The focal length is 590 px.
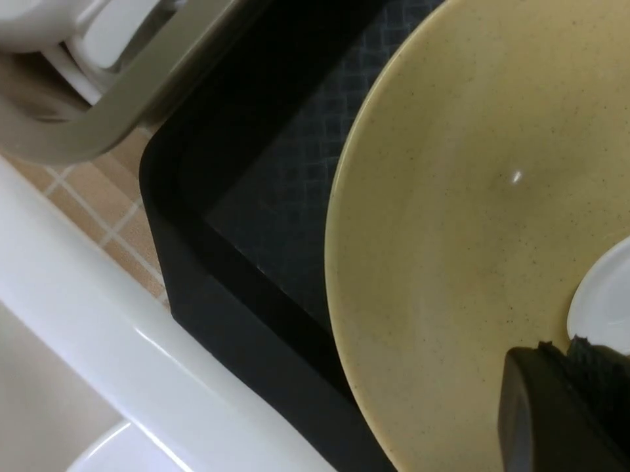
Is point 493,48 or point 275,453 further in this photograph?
point 493,48

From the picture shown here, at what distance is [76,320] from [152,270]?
0.146m

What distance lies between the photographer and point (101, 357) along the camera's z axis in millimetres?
143

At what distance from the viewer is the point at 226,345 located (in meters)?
0.254

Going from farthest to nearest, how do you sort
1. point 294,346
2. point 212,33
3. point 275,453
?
point 294,346, point 212,33, point 275,453

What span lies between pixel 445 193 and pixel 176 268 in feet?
0.395

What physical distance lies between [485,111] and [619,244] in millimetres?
84

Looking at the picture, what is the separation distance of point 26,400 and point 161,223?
11.0cm

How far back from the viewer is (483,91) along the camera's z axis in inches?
8.96

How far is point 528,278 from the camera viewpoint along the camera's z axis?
0.863 feet

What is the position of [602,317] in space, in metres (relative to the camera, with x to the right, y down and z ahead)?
(0.124, 0.035, 0.254)

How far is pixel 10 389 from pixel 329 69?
8.59 inches

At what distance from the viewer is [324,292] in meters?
0.277

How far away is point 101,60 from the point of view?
0.763ft

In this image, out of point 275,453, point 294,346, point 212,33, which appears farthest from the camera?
point 294,346

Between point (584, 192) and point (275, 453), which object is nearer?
point (275, 453)

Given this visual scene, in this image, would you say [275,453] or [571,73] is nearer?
[275,453]

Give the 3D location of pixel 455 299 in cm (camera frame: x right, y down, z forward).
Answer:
(5.9, 2.7, 24.8)

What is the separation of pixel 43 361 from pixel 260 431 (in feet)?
0.630

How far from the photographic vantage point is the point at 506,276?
26.2 centimetres

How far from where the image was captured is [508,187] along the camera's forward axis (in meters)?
0.257

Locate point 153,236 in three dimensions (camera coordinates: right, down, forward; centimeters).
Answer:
(-7.3, 0.0, 27.1)

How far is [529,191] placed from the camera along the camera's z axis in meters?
0.260
